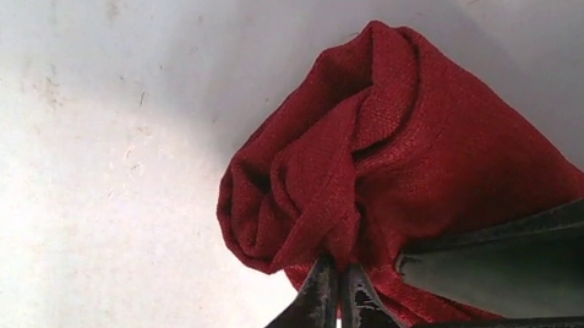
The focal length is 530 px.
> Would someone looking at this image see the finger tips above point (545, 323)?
Yes
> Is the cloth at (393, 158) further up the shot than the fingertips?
Yes
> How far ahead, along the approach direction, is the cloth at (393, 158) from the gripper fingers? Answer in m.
0.013 m
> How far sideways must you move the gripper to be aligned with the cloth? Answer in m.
Right 0.013 m
